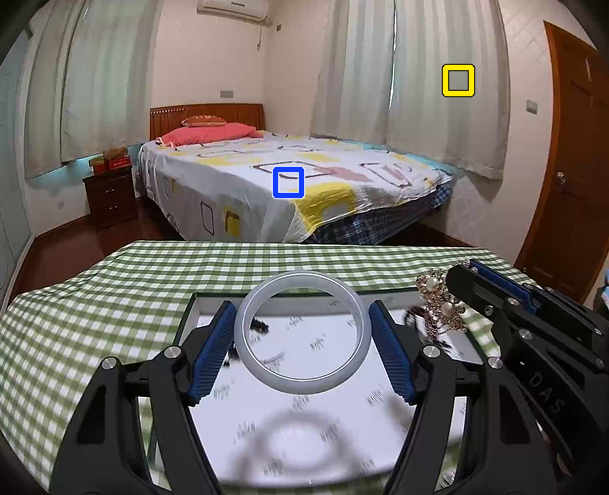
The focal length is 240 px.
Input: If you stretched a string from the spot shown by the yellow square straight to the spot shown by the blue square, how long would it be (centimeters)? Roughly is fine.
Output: 149 cm
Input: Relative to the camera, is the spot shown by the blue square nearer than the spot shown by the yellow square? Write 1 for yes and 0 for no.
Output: 1
